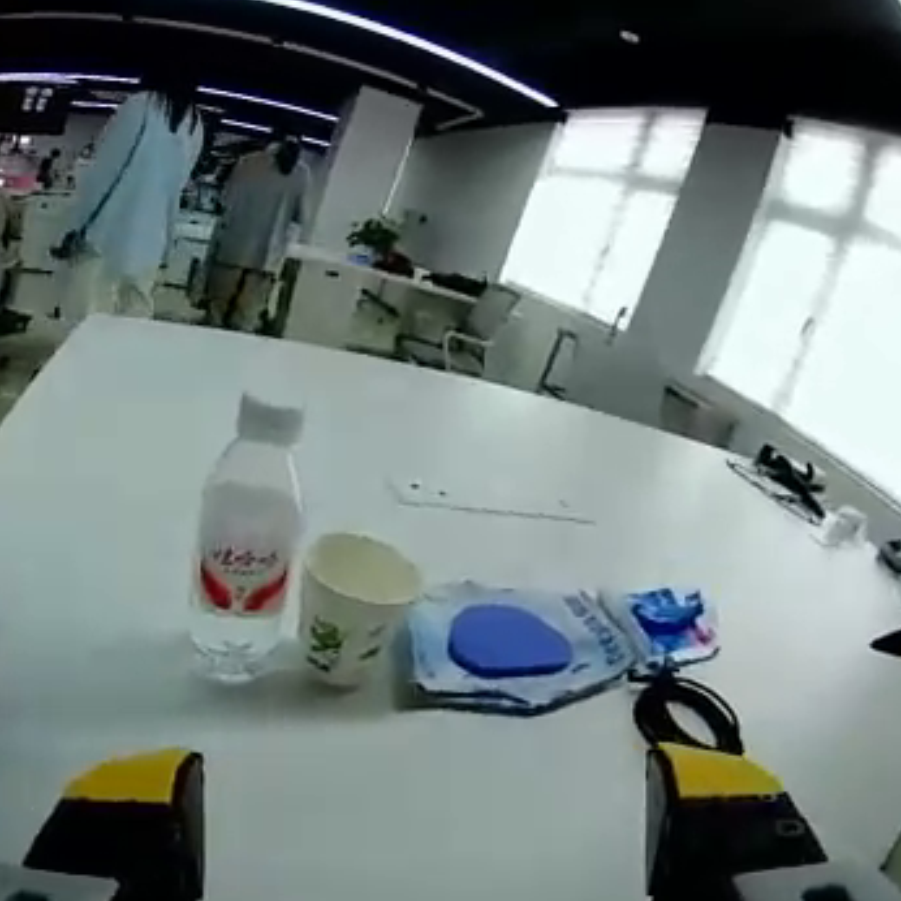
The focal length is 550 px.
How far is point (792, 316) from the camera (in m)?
2.278
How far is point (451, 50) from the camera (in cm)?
320.4
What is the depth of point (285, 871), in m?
0.218
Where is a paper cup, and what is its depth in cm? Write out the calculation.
Position in the image: (360, 592)
Edge pixels: (310, 669), (379, 543)
Size in the image = sqrt((379 - 310)^2 + (669 - 543)^2) = 144 px
Actual size: about 9.0 cm
Depth = focal length * actual size / size in the image = 550 * 9.0 / 144 = 34.4 cm
